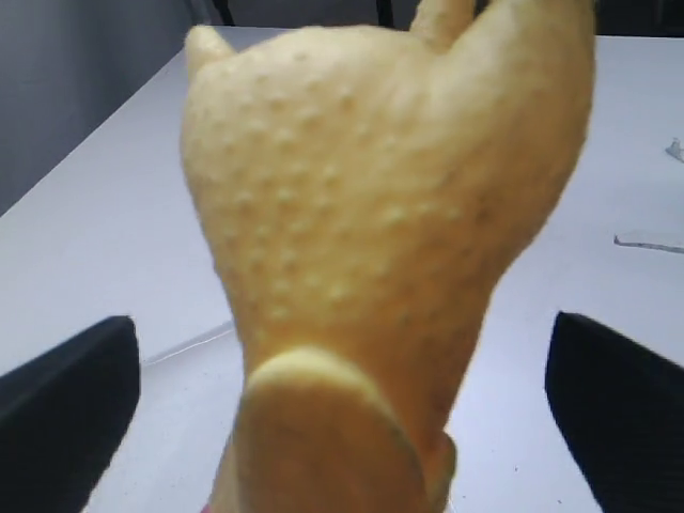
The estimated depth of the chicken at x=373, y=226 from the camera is 8 centimetres.
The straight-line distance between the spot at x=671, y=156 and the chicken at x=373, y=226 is 52 centimetres.
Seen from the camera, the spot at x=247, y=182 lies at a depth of 8 centimetres.
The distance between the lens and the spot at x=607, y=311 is 40 centimetres.
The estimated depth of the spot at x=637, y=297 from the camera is 40 centimetres.
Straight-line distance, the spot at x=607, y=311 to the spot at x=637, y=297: 3 centimetres.
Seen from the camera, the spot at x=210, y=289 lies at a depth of 46 centimetres.
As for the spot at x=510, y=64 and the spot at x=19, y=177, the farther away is the spot at x=19, y=177.
